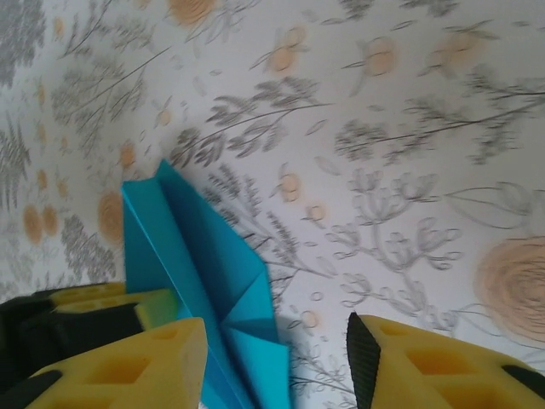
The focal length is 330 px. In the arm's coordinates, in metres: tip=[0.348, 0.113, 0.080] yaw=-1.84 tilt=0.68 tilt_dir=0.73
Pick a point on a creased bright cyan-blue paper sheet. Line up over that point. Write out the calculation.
Creased bright cyan-blue paper sheet: pixel (182, 249)
Spot straight below the gripper: (362, 270)
Offset right in the picture ≈ -0.111 m
Offset up in the picture ≈ -0.001 m
Picture right, in the arm's axes = (cos(yaw), sin(yaw)) = (cos(-1.84), sin(-1.84)) = (-0.266, -0.964)
Picture up, in the arm's axes = (-sin(yaw), cos(yaw)) = (0.964, -0.266)
Move = offset right × picture right + offset up × picture up = -0.111 × (-0.266, -0.964) + (-0.001) × (0.964, -0.266) = (0.029, 0.107) m
New position = tip + move = (0.348, 0.113) + (0.029, 0.107) = (0.377, 0.220) m
Distance to move = √(0.029² + 0.107²) = 0.111 m
Already lined up (within 0.02 m)? 0.111 ≥ 0.02, so no
